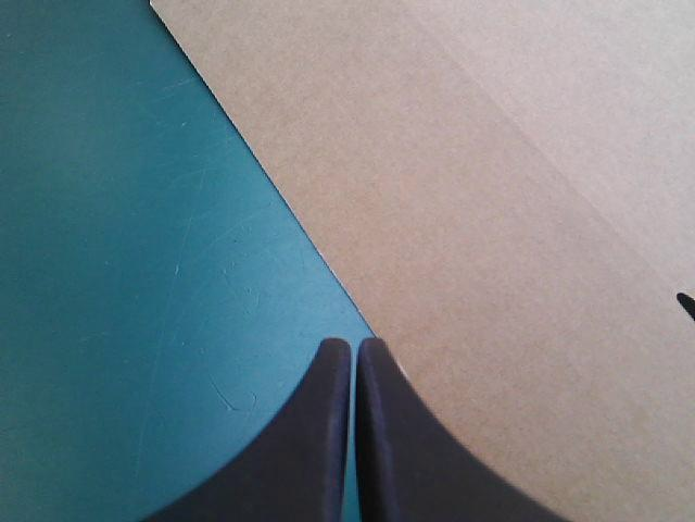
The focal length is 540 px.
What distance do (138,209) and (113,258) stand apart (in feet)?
0.083

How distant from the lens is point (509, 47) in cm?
27.1

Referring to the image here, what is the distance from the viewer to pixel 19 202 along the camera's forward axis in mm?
250

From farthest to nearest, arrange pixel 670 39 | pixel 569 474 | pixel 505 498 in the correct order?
pixel 670 39 > pixel 569 474 > pixel 505 498

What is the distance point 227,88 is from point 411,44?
0.095 meters

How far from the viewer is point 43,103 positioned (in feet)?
0.890

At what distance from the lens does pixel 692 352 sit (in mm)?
211

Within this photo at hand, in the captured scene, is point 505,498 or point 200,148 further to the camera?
point 200,148

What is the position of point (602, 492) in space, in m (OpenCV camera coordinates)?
(0.092, 0.092, 0.195)

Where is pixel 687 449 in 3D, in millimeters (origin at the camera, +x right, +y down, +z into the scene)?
(125, 78, 198)

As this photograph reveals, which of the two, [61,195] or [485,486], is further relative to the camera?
[61,195]

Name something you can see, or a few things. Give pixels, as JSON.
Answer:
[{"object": "broad flat panel", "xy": [512, 218]}]

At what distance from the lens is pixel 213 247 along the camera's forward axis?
9.34 inches

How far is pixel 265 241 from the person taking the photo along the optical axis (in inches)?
9.32

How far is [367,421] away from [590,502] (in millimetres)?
149

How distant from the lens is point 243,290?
0.229 m

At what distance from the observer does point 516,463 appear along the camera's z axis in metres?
0.199

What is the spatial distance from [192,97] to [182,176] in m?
0.044
